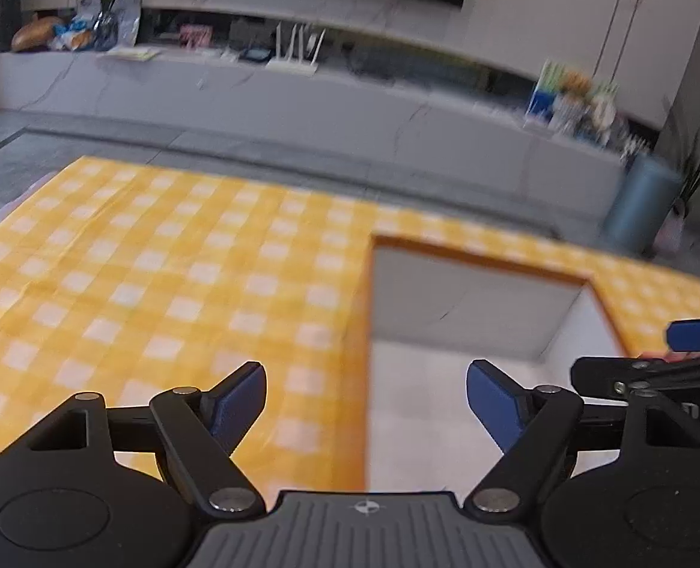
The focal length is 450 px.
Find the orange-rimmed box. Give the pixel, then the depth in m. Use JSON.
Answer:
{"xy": [476, 261], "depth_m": 0.367}

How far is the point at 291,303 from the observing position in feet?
1.434

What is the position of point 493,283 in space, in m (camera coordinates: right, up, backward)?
(0.124, 0.000, -0.377)

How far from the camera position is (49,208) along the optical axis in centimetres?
47.8

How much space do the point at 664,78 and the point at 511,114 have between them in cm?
82.8

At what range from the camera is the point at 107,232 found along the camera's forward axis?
18.28 inches

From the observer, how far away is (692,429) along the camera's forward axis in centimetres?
6.6

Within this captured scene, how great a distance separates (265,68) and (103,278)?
136.7 cm

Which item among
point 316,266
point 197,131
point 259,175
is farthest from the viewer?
point 197,131

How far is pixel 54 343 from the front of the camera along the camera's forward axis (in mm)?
333

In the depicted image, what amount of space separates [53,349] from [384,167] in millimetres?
1507

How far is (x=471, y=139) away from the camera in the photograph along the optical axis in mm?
1622

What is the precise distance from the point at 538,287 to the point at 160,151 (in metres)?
1.488

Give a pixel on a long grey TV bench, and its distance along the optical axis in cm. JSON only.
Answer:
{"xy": [304, 102], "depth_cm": 158.7}

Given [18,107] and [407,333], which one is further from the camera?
[18,107]

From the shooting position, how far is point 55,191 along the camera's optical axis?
50.9 centimetres

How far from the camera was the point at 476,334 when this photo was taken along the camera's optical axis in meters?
0.413

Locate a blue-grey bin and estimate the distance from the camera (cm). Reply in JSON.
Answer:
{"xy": [641, 204], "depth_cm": 150.1}

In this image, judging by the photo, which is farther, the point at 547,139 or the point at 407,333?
the point at 547,139

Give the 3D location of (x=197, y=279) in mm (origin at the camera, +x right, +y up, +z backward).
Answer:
(-154, 4, -437)

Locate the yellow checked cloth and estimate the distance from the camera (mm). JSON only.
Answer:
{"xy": [124, 294], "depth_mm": 399}
